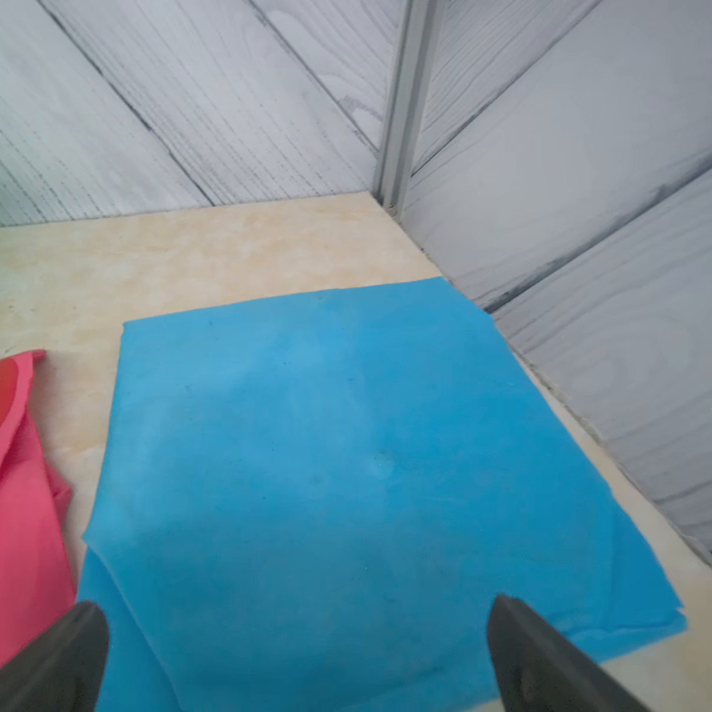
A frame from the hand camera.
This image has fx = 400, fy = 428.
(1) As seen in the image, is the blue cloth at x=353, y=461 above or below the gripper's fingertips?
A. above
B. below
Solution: A.
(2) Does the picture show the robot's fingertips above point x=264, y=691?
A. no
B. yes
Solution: B.
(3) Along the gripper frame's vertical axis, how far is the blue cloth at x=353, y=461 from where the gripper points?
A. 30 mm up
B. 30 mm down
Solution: B.
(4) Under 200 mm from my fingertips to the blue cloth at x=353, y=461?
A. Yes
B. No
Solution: A.
